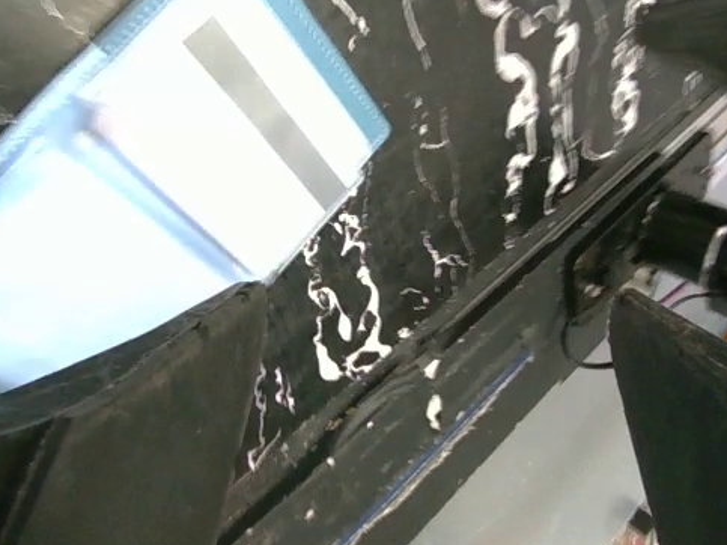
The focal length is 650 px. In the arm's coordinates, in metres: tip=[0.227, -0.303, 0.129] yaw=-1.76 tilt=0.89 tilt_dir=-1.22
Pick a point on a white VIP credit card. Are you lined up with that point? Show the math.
White VIP credit card: at (170, 169)
Going straight down, the gripper lands at: (196, 169)
Gap right in the picture ≈ -0.009 m
Gap up in the picture ≈ 0.002 m
Picture right, in the arm's axes = (cos(yaw), sin(yaw)) = (cos(-1.76), sin(-1.76)) = (-0.188, -0.982)
Picture up, in the arm's axes = (-sin(yaw), cos(yaw)) = (0.982, -0.188)
Move = gap right × picture right + gap up × picture up = -0.009 × (-0.188, -0.982) + 0.002 × (0.982, -0.188) = (0.004, 0.008) m
Goal = tip + move = (0.227, -0.303) + (0.004, 0.008) = (0.231, -0.295) m
Length of the move = √(0.004² + 0.008²) = 0.009 m
Lined up (within 0.02 m)? 0.009 < 0.02, so yes
